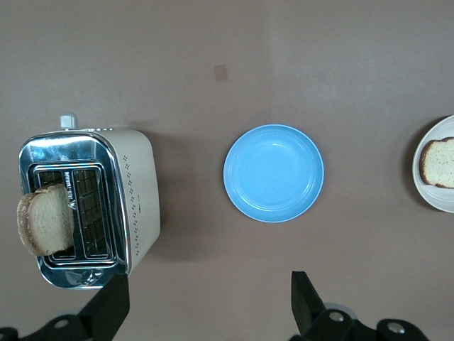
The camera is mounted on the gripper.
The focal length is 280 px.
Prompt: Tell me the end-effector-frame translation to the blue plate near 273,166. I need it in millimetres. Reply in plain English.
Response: To get to the blue plate: 99 mm right, 42 mm up and 398 mm forward.

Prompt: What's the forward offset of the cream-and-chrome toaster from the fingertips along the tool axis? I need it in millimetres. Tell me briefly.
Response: 236 mm ahead.

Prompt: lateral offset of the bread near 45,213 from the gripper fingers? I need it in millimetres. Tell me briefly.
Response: 253 mm left, roughly.

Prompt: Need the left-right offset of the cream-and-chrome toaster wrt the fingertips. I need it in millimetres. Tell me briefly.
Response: 170 mm left, approximately.

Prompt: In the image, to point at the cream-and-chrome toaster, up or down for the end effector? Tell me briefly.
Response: It's up.

